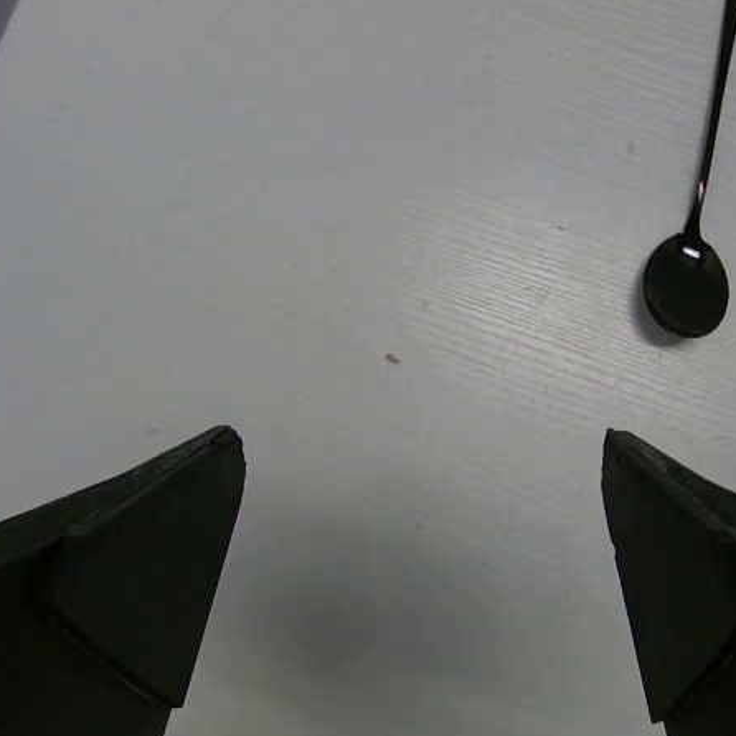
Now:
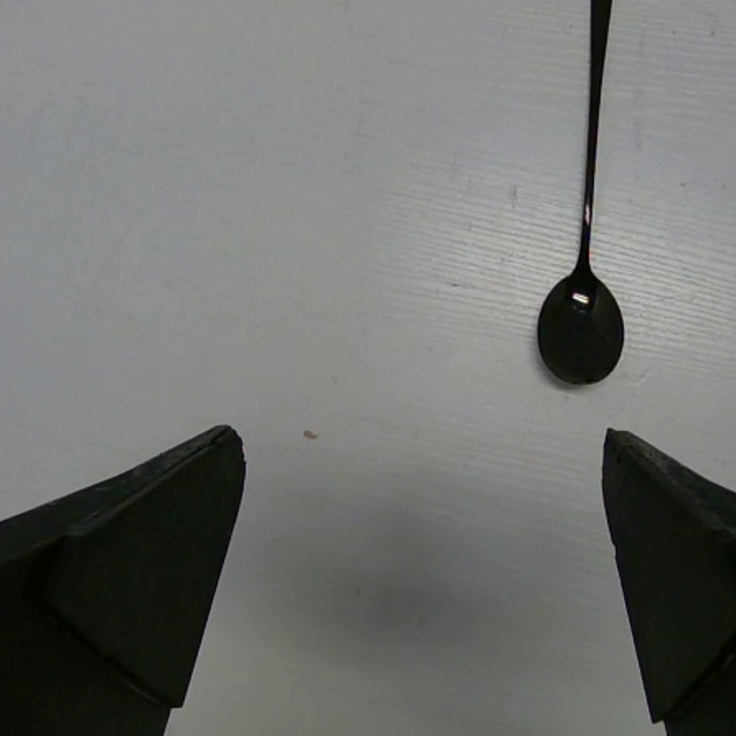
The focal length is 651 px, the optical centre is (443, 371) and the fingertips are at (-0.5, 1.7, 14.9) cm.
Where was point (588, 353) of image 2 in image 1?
[691, 310]
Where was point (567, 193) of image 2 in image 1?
[684, 154]
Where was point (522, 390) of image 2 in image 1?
[616, 341]
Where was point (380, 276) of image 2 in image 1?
[486, 209]
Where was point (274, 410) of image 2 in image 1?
[358, 330]
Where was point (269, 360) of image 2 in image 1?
[360, 280]
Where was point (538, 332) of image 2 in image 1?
[642, 284]
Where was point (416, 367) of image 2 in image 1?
[511, 304]
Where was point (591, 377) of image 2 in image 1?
[693, 332]
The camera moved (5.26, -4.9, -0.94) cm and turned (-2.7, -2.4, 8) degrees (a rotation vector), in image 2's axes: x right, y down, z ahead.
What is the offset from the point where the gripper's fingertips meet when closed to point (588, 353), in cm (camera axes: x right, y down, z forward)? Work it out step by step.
In image 1: (691, 310)
Lens distortion: small
With the camera's turn undone = (691, 310) rotated by (2.7, 2.4, -8) degrees = (711, 241)
Disparity in x = 711 − 588 = 123 px
Pixels from centre = 711 − 443 = 268 px
Depth = (focal length × move right − pixels from centre × move ahead) ÷ disparity = (651 × 5.26 − 268 × (-0.94)) ÷ 123 = (3424.26 − (-251.92)) ÷ 123 = 3676.18 ÷ 123 = 29.9 cm
Right of the camera = (x − centre x) × depth ÷ focal length = (588 − 443) × 29.9 ÷ 651 = 6.7 cm
Down from the camera = (y − centre y) × depth ÷ focal length = (353 − 371) × 29.9 ÷ 651 = -0.8 cm
From the fingertips = (right, down, depth) − fingertips = (6.7, -0.8, 29.9) − (-0.5, 1.7, 14.9) = (7.2, -2.5, 15.0) cm
Is that point where the fingertips would close? no
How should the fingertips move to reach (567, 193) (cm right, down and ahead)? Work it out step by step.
In image 1: (684, 154)
Lens distortion: small
With the camera's turn undone = (684, 154) rotated by (2.7, 2.4, -8) degrees = (684, 81)
Disparity in x = 684 − 567 = 117 px
Pixels from centre = 684 − 443 = 241 px
Depth = (focal length × move right − pixels from centre × move ahead) ÷ disparity = (651 × 5.26 − 241 × (-0.94)) ÷ 117 = (3424.26 − (-226.54)) ÷ 117 = 3650.8 ÷ 117 = 31.2 cm
Right of the camera = (x − centre x) × depth ÷ focal length = (567 − 443) × 31.2 ÷ 651 = 5.9 cm
Down from the camera = (y − centre y) × depth ÷ focal length = (193 − 371) × 31.2 ÷ 651 = -8.5 cm
From the fingertips = (right, down, depth) − fingertips = (5.9, -8.5, 31.2) − (-0.5, 1.7, 14.9) = (6.4, -10.2, 16.3) cm
Is that point where the fingertips would close? no
